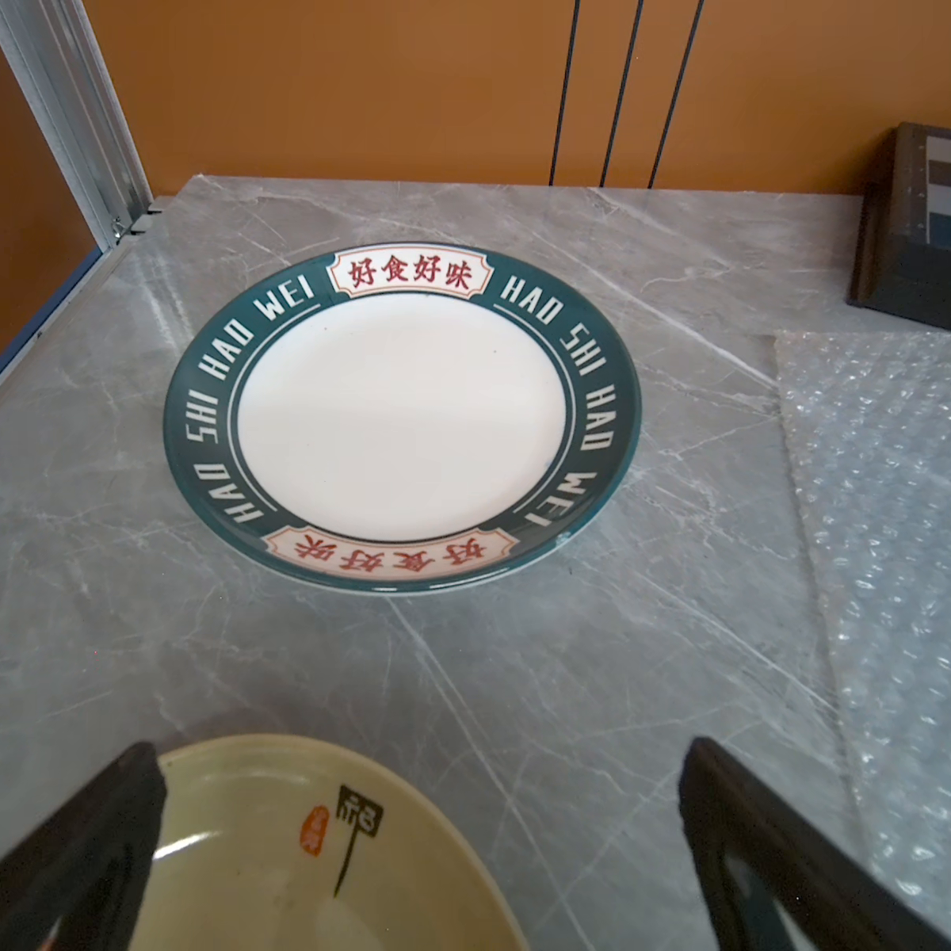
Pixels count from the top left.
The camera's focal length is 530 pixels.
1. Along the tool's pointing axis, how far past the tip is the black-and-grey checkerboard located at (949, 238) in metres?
0.220 m
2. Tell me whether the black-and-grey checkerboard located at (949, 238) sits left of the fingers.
no
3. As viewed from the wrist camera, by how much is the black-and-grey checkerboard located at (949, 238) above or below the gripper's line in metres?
up by 0.064 m
